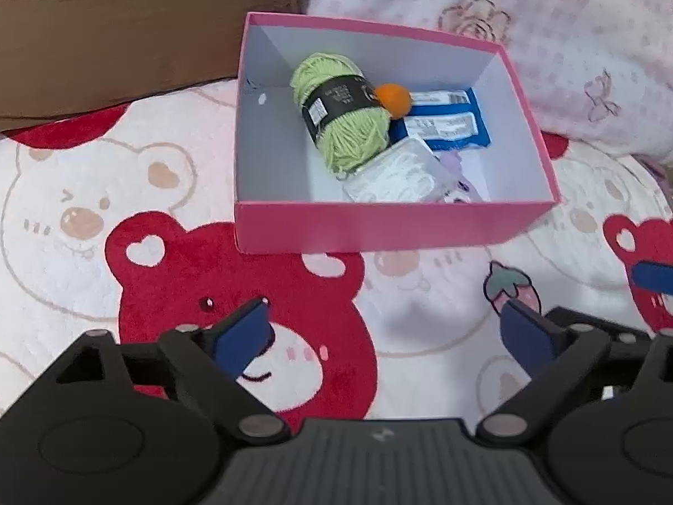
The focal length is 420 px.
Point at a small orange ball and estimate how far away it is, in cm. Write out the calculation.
Location: (394, 96)
Opposite edges: (384, 84), (407, 113)
Size in the image = √((407 - 384)² + (113 - 84)²) = 37 px
Physical size ≈ 3.6 cm
Depth = focal length · physical size / size in the image = 420 · 3.6 / 37 = 40.9 cm
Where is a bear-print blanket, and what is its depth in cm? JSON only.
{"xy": [98, 210], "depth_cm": 30.5}
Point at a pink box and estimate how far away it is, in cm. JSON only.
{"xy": [388, 227], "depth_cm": 31.4}
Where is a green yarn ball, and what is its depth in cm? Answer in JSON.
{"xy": [340, 110], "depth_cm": 34.7}
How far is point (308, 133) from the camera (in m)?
0.398
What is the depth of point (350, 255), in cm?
35.9
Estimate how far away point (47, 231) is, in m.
0.275
